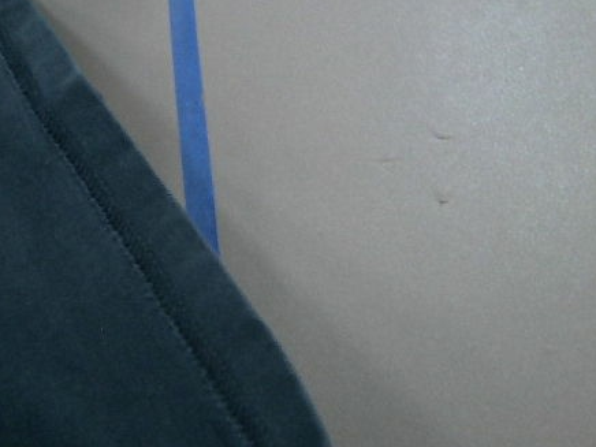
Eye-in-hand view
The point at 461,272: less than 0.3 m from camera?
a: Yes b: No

a

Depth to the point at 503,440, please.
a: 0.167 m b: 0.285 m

a

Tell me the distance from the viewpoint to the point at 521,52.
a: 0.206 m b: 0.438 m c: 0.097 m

a

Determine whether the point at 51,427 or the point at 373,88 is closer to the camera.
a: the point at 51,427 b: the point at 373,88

a

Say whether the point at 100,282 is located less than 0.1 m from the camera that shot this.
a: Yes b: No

b

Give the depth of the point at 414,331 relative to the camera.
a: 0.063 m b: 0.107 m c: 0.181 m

c

